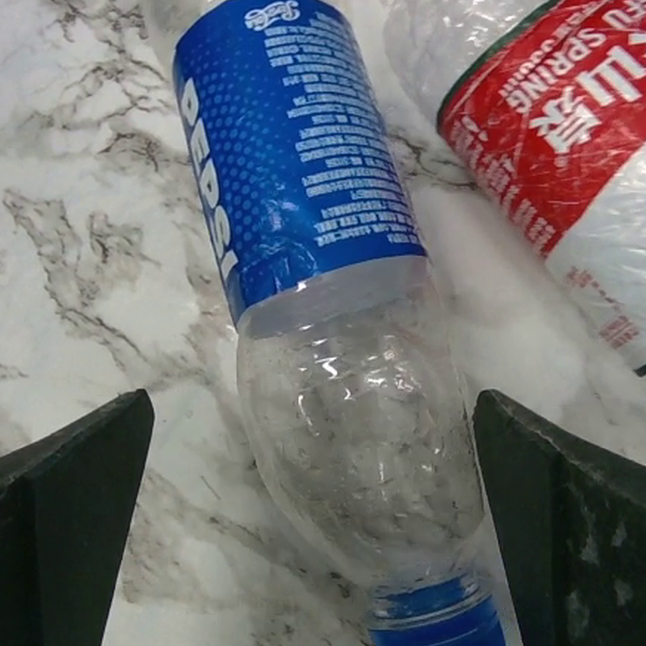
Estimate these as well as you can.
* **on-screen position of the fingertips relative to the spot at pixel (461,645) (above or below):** Above
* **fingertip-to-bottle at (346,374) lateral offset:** Right 9 mm
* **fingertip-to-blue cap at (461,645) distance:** 66 mm
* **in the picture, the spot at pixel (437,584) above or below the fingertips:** Below
